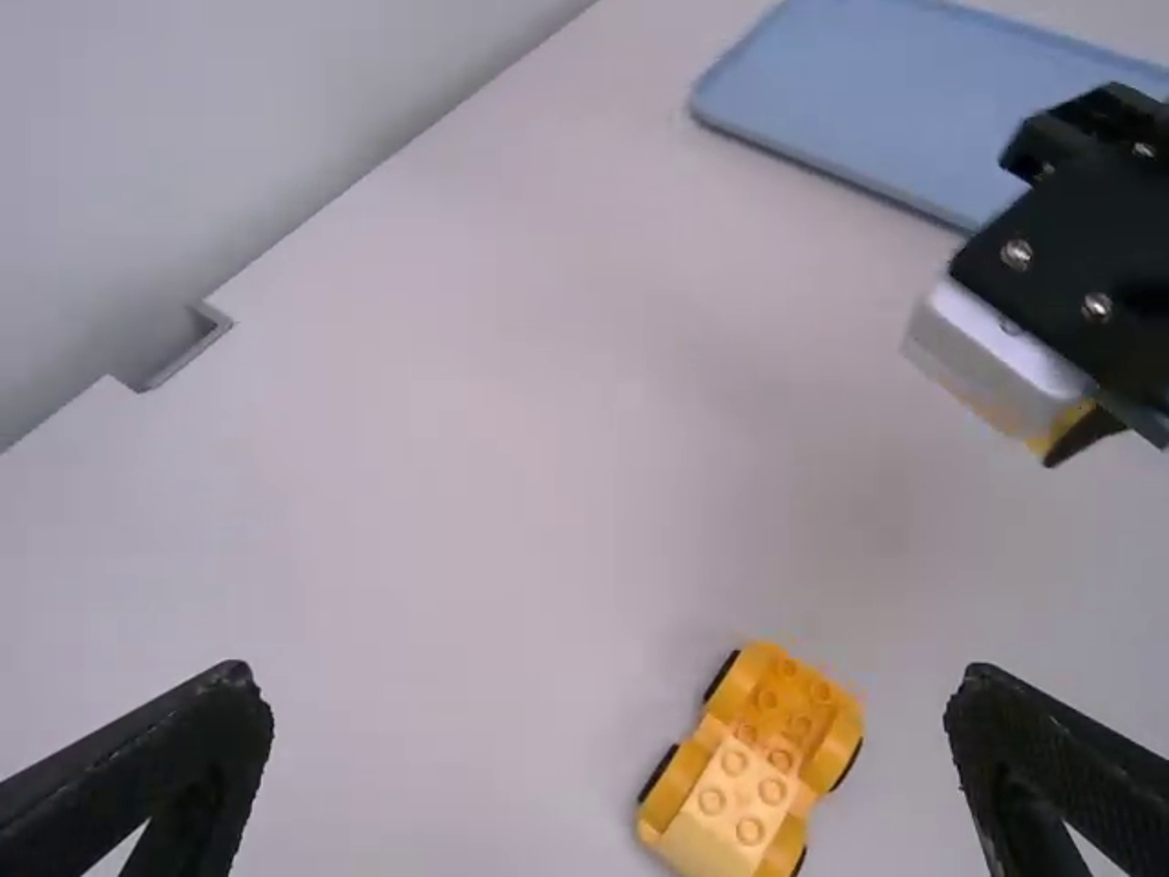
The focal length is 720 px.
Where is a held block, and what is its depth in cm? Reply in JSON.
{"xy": [1005, 373], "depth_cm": 15.8}
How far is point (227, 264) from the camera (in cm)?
45.5
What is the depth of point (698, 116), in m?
0.53
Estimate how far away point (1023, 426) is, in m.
0.17
